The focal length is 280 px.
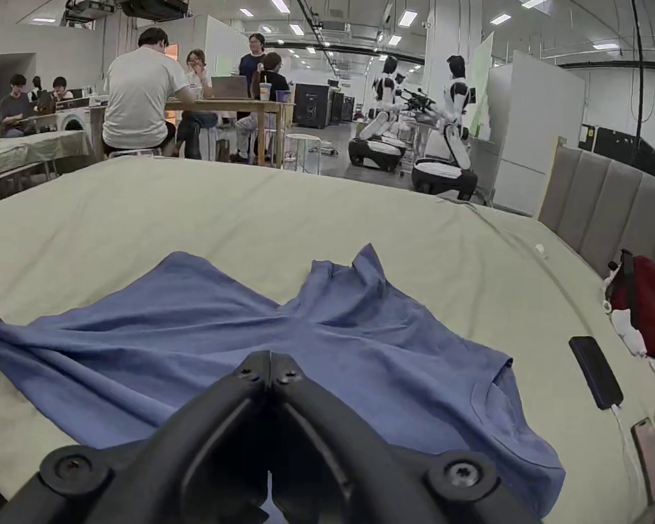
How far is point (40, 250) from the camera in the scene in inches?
13.66

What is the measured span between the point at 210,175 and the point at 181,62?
6.943m

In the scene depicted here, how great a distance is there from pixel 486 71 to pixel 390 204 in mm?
3272

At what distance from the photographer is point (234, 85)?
71.69 inches

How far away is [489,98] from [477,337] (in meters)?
3.748

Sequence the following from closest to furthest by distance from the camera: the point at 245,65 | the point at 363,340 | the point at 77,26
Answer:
the point at 363,340
the point at 245,65
the point at 77,26

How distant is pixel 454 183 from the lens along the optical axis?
2.652m

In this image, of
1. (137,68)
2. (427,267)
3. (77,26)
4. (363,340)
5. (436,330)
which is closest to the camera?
(363,340)

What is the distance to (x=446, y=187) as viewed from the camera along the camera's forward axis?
8.854 feet

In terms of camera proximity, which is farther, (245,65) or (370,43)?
(370,43)

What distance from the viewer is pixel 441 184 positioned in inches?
106.27

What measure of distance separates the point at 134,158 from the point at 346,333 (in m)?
1.271

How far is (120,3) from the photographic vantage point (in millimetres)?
3064

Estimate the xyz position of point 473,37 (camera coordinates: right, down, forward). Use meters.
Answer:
(3.164, -4.202, 3.938)

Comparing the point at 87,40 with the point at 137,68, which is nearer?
the point at 137,68

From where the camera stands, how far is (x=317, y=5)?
5.651 m

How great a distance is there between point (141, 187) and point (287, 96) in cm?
178.4

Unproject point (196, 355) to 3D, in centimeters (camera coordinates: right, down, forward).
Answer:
(-14.1, 10.8, 28.1)

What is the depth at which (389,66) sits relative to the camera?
3.046 meters

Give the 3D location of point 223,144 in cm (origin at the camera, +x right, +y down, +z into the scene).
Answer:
(-114.0, -130.9, 278.8)

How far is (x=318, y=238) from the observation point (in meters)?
0.591

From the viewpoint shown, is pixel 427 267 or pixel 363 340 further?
pixel 427 267

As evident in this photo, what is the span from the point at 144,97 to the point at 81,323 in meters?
1.515
